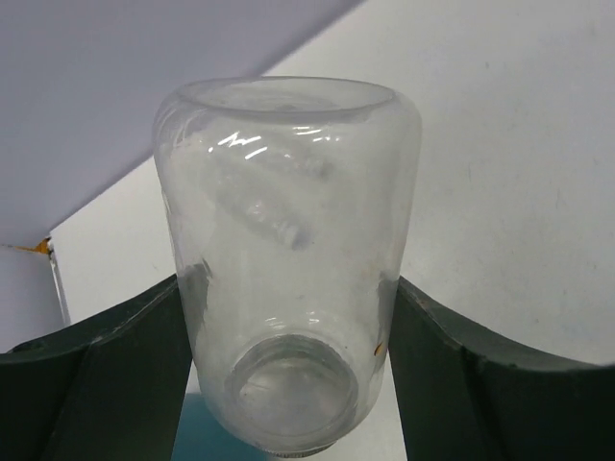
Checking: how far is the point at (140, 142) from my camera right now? The depth is 62.2 centimetres.
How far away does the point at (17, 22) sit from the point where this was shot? I'd estimate 39.6 centimetres.
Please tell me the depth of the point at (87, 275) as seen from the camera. That's 64.7 centimetres.
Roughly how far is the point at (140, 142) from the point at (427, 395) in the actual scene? Around 63.9 centimetres.
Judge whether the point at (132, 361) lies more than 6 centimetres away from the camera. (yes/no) Yes.
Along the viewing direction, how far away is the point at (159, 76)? 53.1 centimetres or so.
